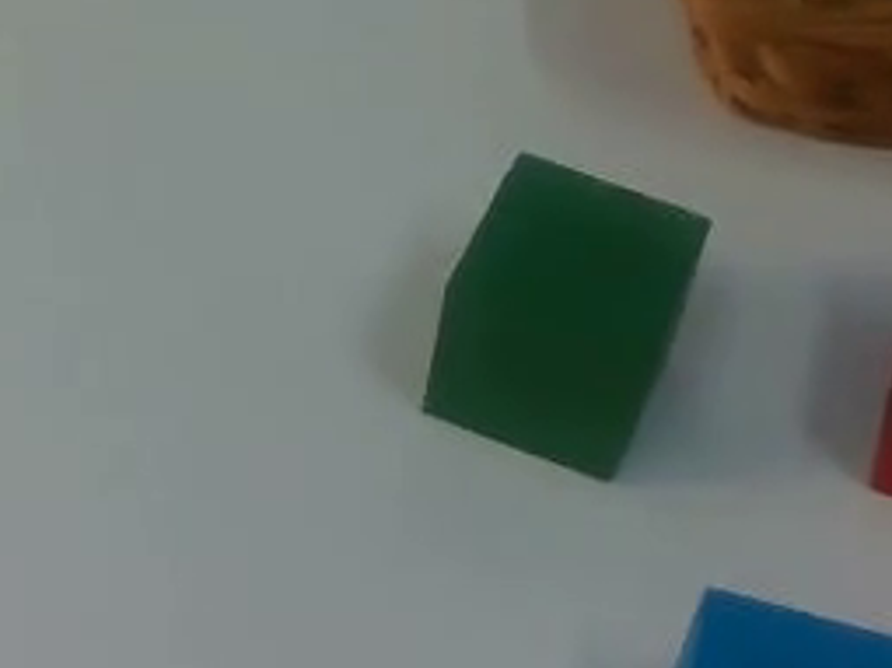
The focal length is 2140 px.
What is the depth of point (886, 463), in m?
0.510
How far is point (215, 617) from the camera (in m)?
0.480
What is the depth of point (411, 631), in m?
0.482
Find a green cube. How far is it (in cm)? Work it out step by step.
Position in the image: (571, 316)
Endpoints: (512, 445), (606, 182)
Size in the image = √((606 − 512)² + (445 − 182)²) = 279 px
Real size ≈ 6.7 cm
Depth = focal length × real size ÷ size in the image = 2140 × 6.7 ÷ 279 = 51.4 cm
